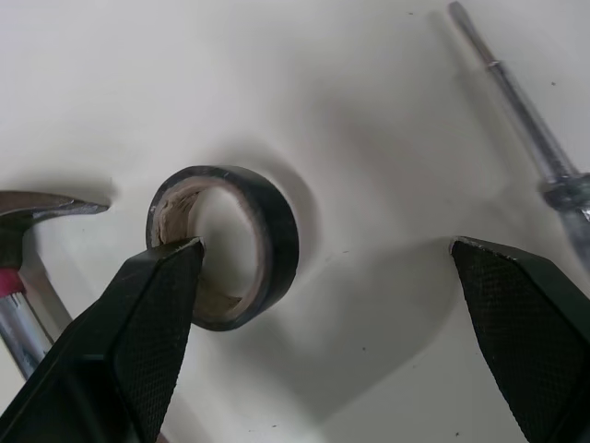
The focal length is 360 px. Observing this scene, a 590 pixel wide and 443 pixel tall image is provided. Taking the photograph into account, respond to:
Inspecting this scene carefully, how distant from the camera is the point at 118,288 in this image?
0.066 metres

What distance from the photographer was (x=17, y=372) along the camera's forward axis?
11.2cm

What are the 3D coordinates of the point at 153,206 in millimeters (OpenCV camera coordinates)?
(-39, -4, 101)

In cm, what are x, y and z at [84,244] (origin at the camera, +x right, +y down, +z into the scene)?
(-6.8, 0.8, 11.7)

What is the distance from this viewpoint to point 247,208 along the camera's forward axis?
8.5 centimetres

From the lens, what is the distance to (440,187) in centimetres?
9.7

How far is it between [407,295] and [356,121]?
0.050 meters

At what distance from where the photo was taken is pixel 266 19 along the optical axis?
11.0cm

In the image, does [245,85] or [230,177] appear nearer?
[230,177]

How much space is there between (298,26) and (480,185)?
0.228 feet

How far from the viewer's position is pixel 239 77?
110mm

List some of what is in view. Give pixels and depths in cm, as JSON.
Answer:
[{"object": "tape roll", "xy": [279, 231], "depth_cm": 9.0}]

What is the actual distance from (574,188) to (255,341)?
92 mm

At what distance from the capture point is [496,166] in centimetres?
9.4

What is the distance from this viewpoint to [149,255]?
80mm

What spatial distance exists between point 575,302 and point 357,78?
0.245 feet
